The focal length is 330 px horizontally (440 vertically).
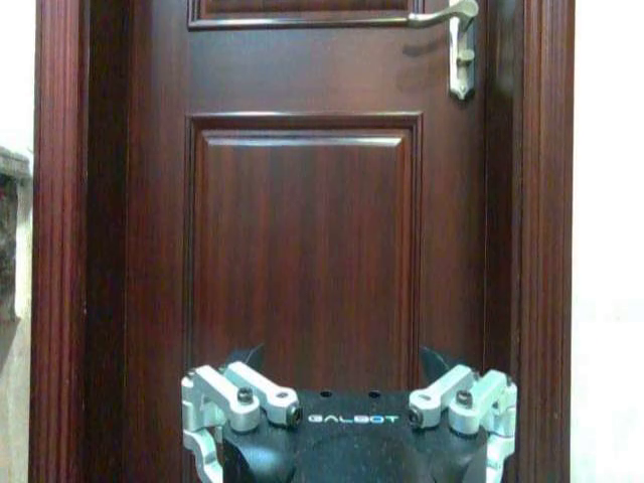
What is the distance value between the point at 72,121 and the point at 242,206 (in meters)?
0.286

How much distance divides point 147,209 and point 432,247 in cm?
54.7

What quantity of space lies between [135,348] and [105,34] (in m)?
0.434

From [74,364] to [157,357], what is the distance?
13.2 cm

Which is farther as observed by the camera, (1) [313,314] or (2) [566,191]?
(1) [313,314]

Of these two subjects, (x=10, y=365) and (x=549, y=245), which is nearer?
(x=549, y=245)

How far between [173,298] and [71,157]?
24.1 cm

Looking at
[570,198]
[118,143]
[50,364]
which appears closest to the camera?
[570,198]

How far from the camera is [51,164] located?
1.720 ft

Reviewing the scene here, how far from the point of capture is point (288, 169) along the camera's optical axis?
62.4cm

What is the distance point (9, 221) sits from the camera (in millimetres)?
514

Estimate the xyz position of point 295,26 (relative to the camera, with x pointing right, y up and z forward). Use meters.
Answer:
(-0.064, 0.314, 0.628)

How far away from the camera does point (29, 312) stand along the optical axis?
0.540 meters

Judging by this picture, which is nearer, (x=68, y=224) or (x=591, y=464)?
(x=591, y=464)

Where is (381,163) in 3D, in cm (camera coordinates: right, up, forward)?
(10.1, 11.4, 61.5)

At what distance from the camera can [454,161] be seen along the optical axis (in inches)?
23.88

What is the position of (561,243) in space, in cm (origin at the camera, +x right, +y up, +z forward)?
(34.0, 0.1, 47.5)

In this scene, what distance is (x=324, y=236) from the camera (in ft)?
2.028

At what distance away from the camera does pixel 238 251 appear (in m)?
0.625

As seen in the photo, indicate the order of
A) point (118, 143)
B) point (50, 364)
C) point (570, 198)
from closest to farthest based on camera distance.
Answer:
point (570, 198), point (50, 364), point (118, 143)

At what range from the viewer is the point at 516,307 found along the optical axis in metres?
0.501

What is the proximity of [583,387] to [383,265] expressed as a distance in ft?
1.089

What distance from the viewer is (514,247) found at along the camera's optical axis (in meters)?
0.505
